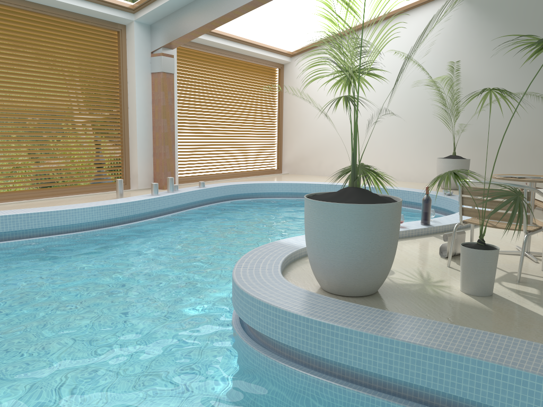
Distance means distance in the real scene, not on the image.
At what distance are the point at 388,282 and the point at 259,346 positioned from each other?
3.68ft

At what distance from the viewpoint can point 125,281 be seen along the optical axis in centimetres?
421

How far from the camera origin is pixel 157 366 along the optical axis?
8.77 feet

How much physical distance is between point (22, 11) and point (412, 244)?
22.2 feet

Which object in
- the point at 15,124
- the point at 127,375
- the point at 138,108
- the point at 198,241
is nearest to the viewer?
the point at 127,375

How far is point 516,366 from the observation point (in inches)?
80.2

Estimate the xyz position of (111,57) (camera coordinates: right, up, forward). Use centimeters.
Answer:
(-294, 268, 864)

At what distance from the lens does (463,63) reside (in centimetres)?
1039

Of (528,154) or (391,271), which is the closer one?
(391,271)

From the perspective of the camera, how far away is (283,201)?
9575 mm

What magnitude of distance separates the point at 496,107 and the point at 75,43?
8489 mm

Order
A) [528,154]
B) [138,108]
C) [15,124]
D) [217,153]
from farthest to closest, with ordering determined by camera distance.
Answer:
[217,153] > [528,154] > [138,108] > [15,124]

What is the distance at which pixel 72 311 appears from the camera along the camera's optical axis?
11.4ft

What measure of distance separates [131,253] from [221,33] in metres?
6.60

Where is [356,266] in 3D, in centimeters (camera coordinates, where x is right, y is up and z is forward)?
(54, -40, 298)

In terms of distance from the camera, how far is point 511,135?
1002 cm

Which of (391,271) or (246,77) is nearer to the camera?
(391,271)

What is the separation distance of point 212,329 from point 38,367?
107cm

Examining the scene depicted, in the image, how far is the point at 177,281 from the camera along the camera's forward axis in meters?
4.24

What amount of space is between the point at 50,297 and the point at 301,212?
4.97 m

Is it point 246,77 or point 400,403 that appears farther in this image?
point 246,77

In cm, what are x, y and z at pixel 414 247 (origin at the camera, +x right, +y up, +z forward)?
(139, -43, 456)

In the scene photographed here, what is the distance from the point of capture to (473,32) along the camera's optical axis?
10214 millimetres
